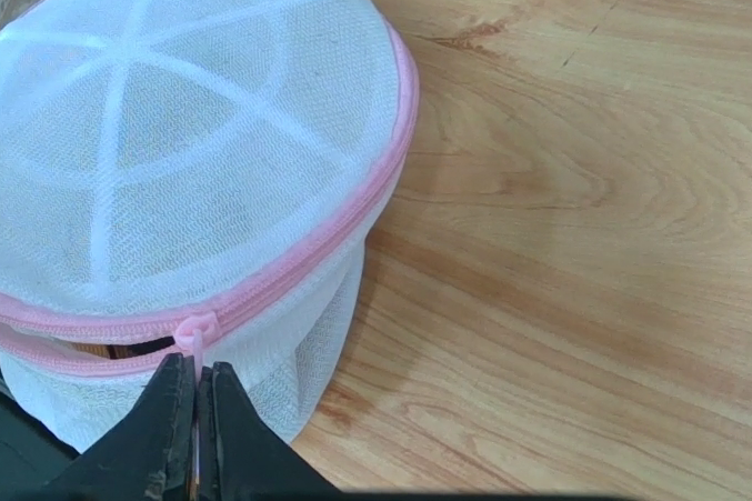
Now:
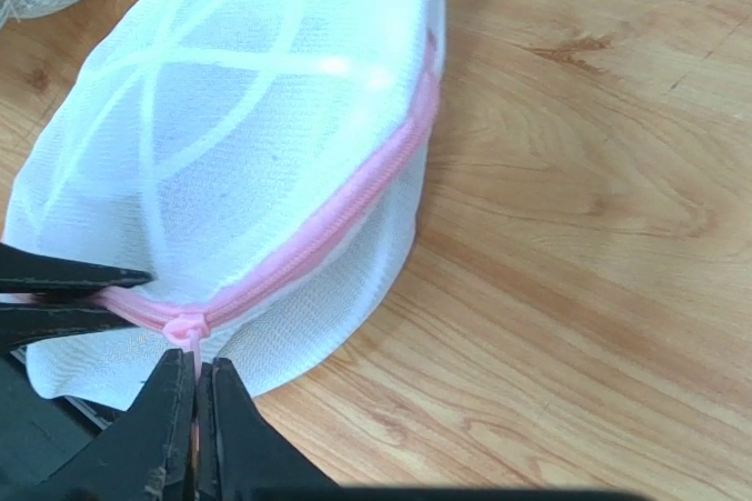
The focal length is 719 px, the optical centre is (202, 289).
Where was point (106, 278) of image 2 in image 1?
moved
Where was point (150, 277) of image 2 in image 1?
moved
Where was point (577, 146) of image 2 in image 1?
[482, 128]
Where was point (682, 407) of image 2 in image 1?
[600, 372]
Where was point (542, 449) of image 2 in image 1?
[475, 425]
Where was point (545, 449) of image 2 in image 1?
[478, 425]
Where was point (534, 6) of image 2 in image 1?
out of view
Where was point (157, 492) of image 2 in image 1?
on the gripper
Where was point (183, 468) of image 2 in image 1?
on the gripper
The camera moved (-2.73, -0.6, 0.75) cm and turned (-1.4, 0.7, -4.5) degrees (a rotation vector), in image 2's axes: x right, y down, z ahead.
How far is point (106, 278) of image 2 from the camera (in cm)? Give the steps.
In image 1: it moved, so can't triangulate
Estimated depth ≈ 17.5 cm
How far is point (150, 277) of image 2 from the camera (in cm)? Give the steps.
In image 1: it moved, so can't triangulate
Estimated depth ≈ 18.2 cm
